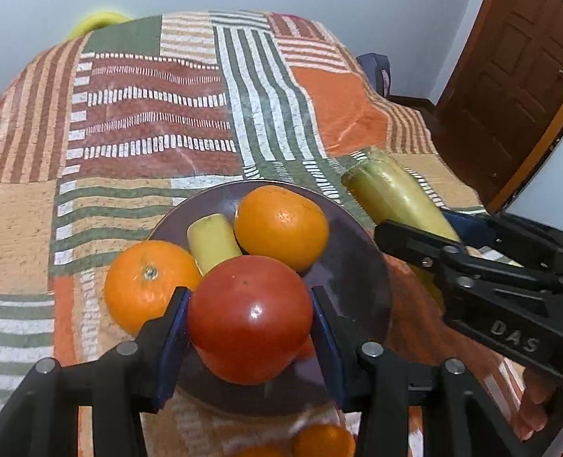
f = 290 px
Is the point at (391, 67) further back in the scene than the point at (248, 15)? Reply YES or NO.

YES

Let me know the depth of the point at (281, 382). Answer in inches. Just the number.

6.8

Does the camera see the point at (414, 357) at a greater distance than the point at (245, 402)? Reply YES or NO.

YES

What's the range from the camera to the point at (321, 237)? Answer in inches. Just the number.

7.7

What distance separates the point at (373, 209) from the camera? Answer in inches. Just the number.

6.1

